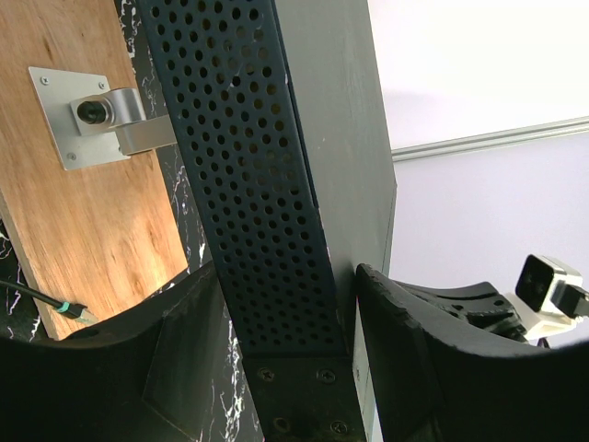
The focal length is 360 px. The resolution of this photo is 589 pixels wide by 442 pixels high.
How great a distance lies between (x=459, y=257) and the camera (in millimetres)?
909

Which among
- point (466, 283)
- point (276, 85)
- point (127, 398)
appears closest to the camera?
point (127, 398)

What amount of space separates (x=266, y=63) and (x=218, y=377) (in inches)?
23.91

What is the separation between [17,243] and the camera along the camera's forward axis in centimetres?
31.4

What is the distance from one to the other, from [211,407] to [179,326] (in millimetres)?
570

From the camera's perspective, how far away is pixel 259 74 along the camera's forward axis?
101mm

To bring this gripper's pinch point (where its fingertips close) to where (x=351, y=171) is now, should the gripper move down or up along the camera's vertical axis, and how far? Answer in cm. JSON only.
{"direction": "up", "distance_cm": 4.5}

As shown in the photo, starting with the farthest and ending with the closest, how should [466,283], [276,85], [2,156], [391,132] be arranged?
[391,132], [466,283], [2,156], [276,85]

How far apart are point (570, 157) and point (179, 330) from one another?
1076 mm

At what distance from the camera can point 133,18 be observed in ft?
1.66

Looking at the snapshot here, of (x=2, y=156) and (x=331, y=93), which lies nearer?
(x=331, y=93)

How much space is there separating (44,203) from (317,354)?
0.33 metres

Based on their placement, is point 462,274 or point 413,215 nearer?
point 462,274

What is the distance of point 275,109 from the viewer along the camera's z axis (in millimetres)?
104

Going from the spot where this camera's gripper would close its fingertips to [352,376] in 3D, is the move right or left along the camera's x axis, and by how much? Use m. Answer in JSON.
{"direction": "right", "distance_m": 0.022}

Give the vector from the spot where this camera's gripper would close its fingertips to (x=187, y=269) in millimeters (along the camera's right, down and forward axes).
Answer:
(-168, 51, 412)

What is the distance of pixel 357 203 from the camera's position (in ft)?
0.59

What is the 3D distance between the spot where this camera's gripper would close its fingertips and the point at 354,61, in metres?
0.17

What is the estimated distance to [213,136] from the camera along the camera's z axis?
11.1cm

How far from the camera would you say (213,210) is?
0.394 feet

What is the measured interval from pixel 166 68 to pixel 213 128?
0.02 metres

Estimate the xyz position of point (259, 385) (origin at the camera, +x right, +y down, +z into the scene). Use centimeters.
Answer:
(-1.4, 6.3, 13.9)

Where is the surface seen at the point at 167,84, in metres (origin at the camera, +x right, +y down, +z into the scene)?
(-0.040, -0.043, 0.110)

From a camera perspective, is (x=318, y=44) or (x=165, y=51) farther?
(x=318, y=44)

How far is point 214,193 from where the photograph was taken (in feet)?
0.39

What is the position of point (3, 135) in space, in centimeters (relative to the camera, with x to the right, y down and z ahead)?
(-25.4, -7.7, 30.8)

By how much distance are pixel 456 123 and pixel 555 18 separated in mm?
285
